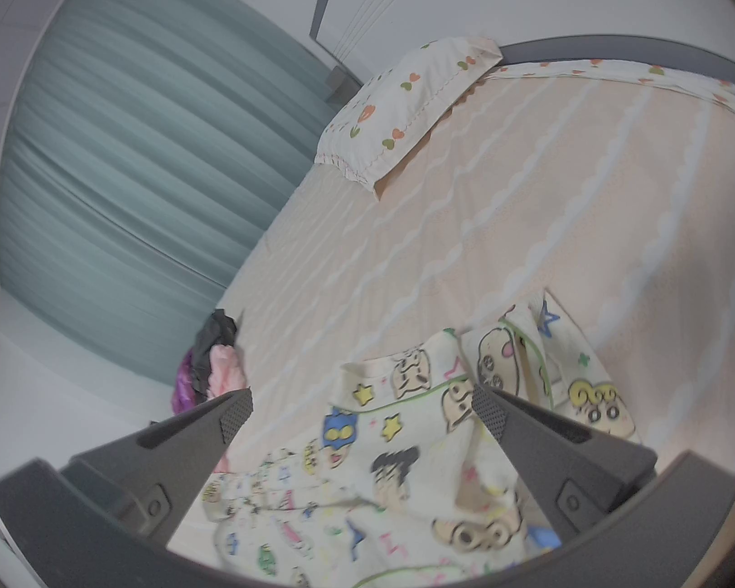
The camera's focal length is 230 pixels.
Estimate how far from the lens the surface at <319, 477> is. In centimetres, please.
19.7 centimeters

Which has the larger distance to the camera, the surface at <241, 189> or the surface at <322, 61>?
The surface at <241, 189>

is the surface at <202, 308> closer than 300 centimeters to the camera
Yep

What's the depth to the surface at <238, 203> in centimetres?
134.1 centimeters

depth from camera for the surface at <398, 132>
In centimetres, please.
35.9 centimeters

